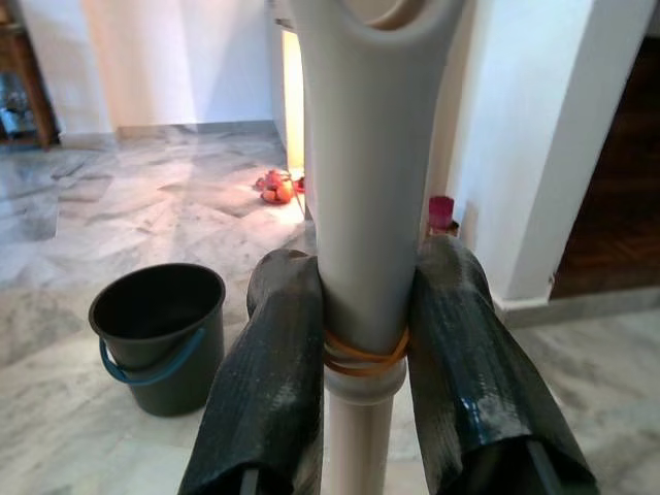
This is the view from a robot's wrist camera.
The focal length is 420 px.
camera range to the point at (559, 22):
93.6 centimetres
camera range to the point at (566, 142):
97.2 centimetres
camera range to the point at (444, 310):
7.2 centimetres
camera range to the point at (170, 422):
98.8 centimetres
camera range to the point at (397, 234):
7.5 centimetres
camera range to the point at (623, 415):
100.6 centimetres
